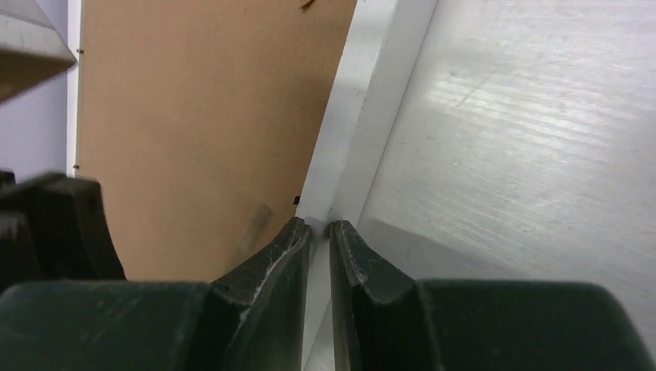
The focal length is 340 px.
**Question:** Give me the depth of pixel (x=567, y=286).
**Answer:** 3.3 cm

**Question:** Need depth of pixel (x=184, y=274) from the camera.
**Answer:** 26.2 cm

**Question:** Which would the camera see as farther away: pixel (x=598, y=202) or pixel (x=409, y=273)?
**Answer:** pixel (x=409, y=273)

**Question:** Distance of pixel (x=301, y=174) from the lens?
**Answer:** 18.2 cm

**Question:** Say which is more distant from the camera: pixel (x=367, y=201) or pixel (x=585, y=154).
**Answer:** pixel (x=367, y=201)

